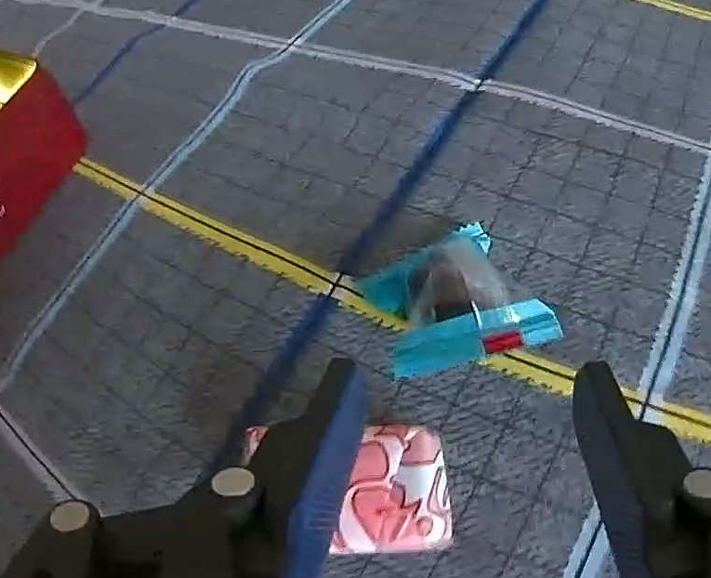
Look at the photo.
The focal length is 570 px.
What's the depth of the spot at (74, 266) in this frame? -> 21.9cm
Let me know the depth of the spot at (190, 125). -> 25.0cm
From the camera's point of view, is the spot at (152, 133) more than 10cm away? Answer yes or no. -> yes
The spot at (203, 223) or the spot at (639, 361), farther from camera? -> the spot at (203, 223)
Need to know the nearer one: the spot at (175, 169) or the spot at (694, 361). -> the spot at (694, 361)
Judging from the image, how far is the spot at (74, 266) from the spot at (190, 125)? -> 8.3cm
